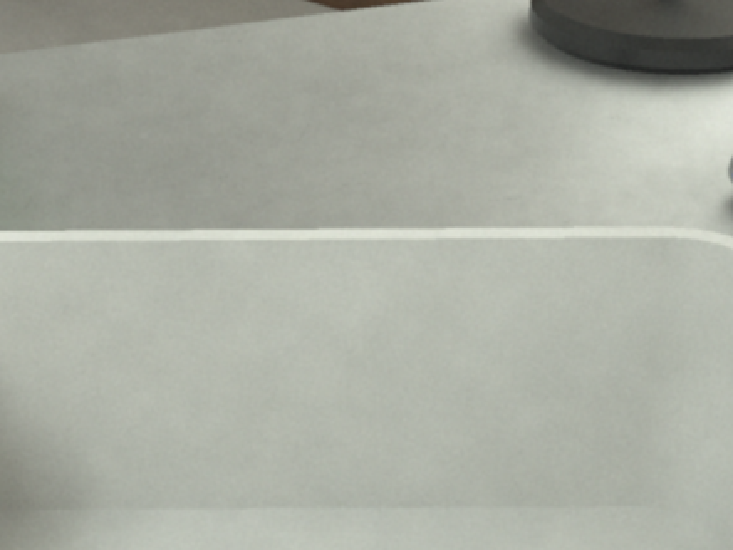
<question>Is point (696, 544) more than 80 centimeters from where the picture was taken? Return a boolean.</question>
<answer>False</answer>
<question>Can you tell how far point (665, 285) is from the camera?</question>
<answer>37.0 centimeters</answer>
<question>What's the camera depth reading for point (272, 428)?</question>
<answer>38.9 centimeters</answer>
